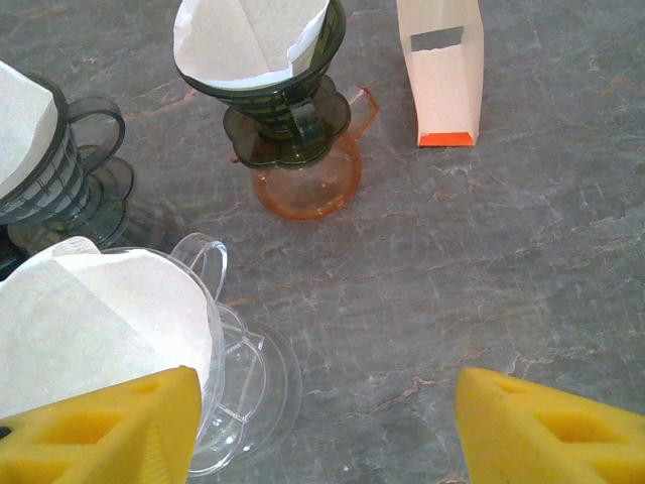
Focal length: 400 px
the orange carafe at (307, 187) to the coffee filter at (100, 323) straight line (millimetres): 220
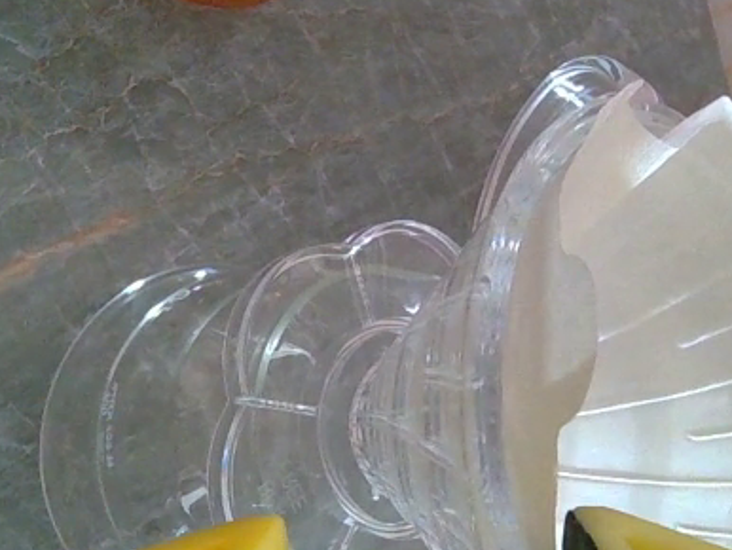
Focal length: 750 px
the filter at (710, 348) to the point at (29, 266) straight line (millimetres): 187
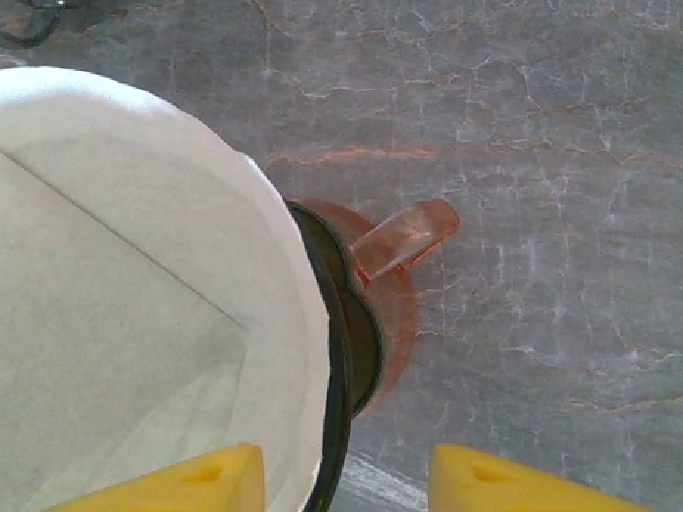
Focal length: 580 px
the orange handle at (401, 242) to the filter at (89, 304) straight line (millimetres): 100
